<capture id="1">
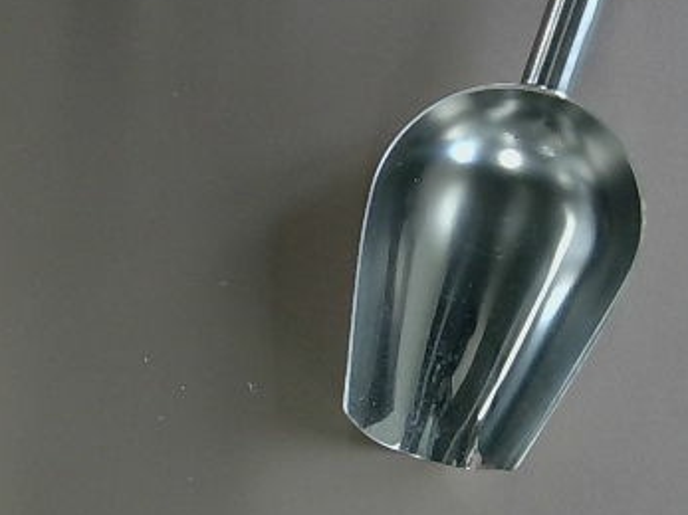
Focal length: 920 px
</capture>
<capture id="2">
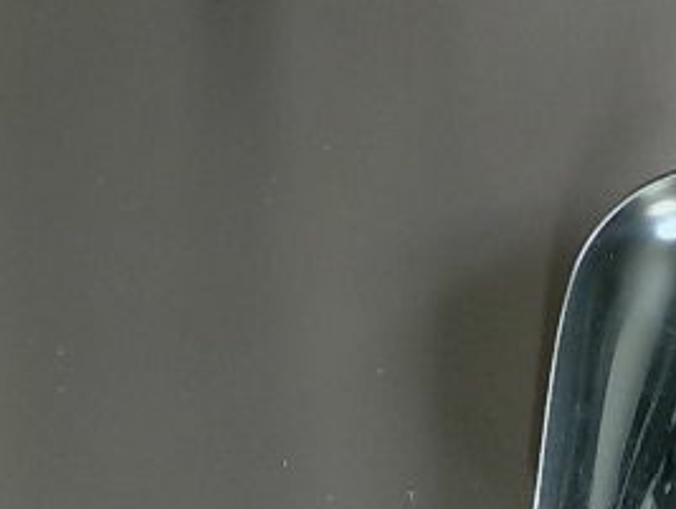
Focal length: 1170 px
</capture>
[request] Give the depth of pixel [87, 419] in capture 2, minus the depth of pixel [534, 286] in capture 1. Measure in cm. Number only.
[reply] 7.3
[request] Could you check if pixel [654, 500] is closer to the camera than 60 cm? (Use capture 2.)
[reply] Yes
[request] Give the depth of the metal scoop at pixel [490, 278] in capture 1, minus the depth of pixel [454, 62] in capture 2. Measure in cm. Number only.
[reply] -5.5
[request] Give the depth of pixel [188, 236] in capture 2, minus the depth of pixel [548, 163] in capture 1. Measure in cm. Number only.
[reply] 7.7
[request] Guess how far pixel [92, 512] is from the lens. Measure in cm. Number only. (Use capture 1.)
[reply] 36.6
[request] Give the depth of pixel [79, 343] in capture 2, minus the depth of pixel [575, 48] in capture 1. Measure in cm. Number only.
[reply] 9.2
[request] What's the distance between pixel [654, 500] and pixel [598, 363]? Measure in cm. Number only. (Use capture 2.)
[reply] 4.9
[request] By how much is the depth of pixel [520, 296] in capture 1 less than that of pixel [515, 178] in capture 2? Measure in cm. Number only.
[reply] 5.6
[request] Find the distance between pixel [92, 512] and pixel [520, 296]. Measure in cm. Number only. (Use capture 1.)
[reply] 19.0
